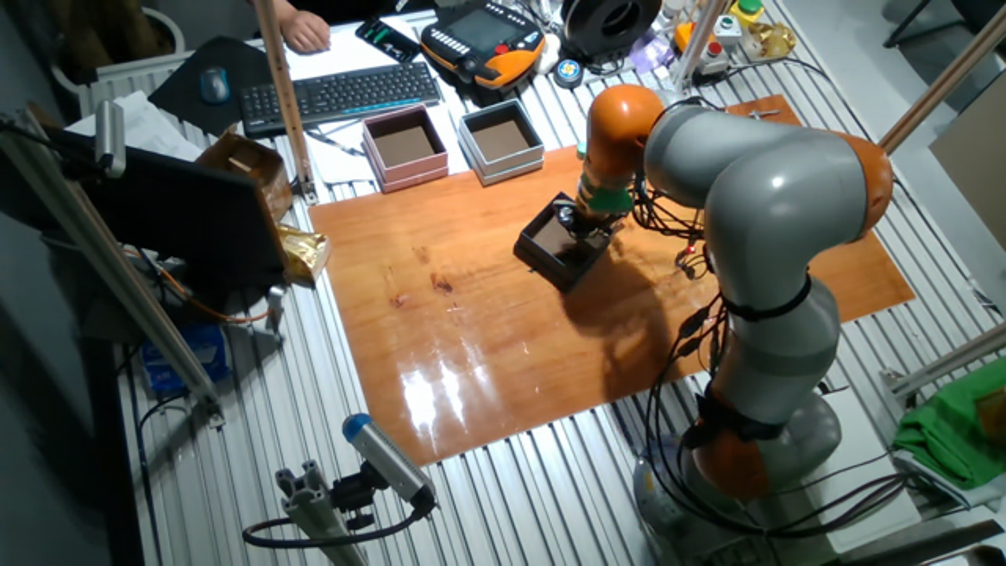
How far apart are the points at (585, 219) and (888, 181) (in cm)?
66.1
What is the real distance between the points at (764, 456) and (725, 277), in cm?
26.7
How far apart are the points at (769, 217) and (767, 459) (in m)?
0.355
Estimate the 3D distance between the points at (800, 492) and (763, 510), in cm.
5.6
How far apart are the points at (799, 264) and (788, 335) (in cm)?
9.9
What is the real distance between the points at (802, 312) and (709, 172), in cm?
21.1
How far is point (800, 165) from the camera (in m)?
0.760
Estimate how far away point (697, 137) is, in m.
0.918
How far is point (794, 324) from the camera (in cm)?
83.3
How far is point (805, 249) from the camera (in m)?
0.772
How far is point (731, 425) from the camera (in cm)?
92.9
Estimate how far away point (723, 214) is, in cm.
77.6
